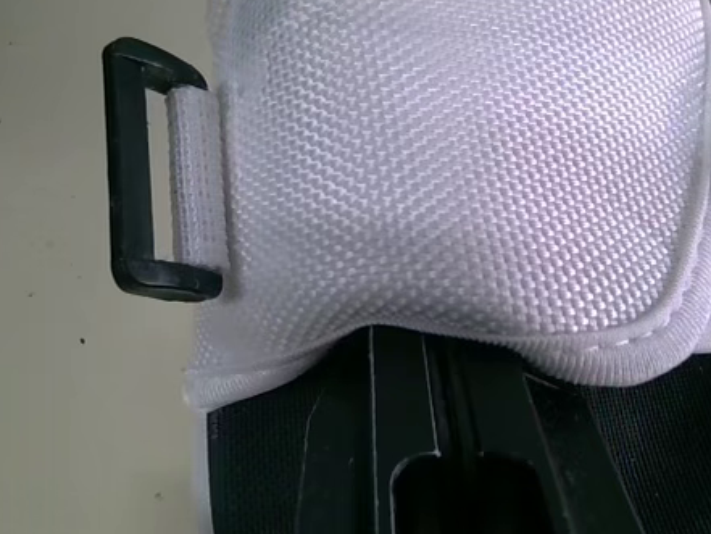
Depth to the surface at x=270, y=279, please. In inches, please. 3.3 inches, roughly.
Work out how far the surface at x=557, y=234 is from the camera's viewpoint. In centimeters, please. It's roughly 7.6 centimeters from the lens.
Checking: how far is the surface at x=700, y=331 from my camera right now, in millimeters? 80 millimeters from the camera.
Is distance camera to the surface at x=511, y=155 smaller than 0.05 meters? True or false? false
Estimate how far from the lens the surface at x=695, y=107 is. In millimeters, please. I'd say 86 millimeters.
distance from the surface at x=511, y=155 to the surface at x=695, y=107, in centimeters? They're about 3.2 centimeters apart.
